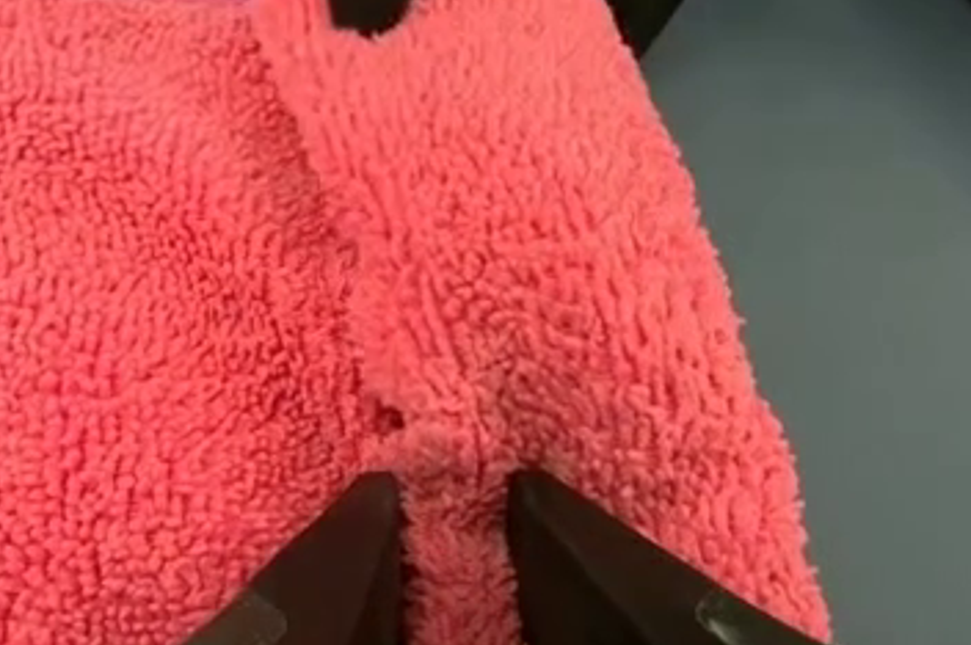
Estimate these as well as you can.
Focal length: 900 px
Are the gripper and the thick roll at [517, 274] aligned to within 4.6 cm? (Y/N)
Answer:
Y
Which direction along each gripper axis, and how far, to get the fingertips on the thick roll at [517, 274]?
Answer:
right by 0.8 cm / up by 2.8 cm / forward by 1.2 cm
